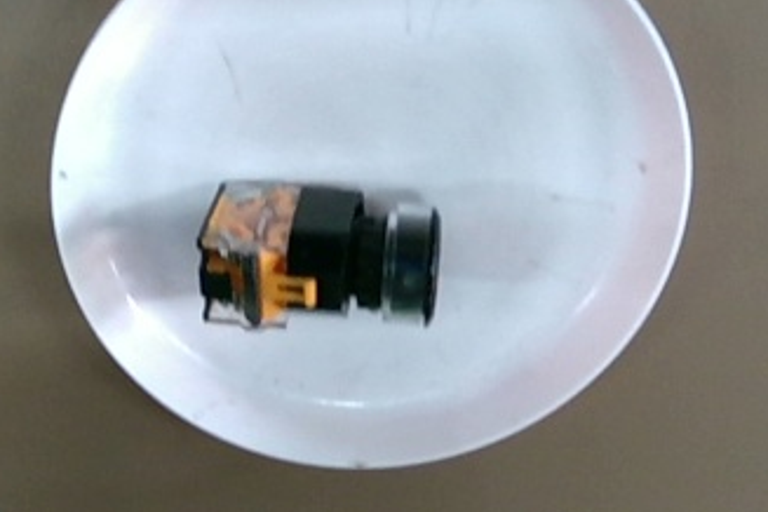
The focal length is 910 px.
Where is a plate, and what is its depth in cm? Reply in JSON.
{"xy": [391, 41], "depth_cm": 26.0}
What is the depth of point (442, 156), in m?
0.276
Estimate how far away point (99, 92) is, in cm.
25.2
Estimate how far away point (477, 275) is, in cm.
29.5
